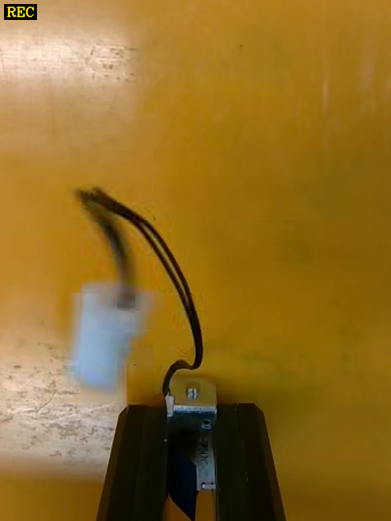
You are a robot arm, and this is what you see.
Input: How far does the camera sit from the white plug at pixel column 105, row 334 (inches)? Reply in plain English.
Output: That's 3.9 inches.
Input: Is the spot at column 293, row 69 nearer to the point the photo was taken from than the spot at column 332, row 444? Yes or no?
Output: yes
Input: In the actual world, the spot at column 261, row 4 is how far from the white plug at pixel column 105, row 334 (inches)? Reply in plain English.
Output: Approximately 2.9 inches.
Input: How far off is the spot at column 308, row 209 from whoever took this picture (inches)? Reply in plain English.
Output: About 3.5 inches from the camera.
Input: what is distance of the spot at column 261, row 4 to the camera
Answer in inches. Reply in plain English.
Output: It's about 3.0 inches away.
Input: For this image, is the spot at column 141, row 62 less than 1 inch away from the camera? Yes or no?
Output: no
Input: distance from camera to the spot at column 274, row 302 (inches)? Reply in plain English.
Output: I'd estimate 3.8 inches.
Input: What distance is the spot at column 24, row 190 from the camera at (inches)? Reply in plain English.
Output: That's 3.5 inches.
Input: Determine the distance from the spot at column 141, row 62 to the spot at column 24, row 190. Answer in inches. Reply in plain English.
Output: Roughly 1.4 inches.
